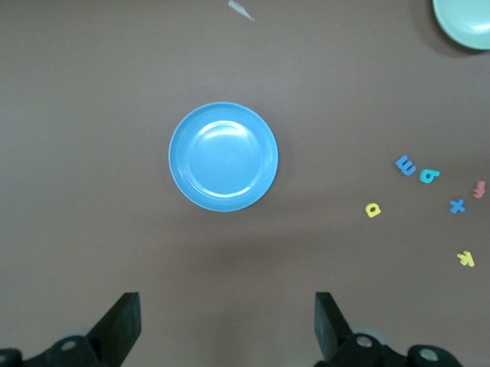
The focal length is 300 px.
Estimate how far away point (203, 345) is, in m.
0.62
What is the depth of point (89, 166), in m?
0.56
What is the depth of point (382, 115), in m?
0.55
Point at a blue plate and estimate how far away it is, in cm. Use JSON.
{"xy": [223, 154], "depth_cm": 55.4}
